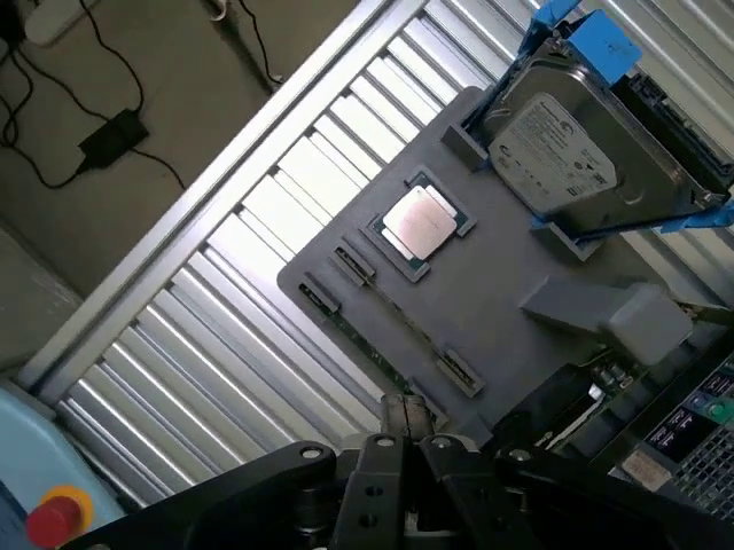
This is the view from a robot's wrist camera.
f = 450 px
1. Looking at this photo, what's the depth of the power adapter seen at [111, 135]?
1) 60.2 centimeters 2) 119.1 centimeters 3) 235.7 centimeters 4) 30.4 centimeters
2
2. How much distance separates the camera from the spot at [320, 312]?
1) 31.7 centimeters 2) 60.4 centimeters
1
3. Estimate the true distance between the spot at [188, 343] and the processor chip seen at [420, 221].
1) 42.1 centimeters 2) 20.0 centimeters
2
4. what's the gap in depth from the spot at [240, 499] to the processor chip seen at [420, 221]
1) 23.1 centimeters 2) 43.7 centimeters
1
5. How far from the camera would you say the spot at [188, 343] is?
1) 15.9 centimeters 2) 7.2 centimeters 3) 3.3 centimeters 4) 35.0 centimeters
4
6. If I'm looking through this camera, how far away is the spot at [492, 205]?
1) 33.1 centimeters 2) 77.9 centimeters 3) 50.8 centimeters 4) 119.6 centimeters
1
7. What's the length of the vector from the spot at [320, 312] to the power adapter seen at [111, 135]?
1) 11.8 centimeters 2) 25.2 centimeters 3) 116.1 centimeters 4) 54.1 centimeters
3
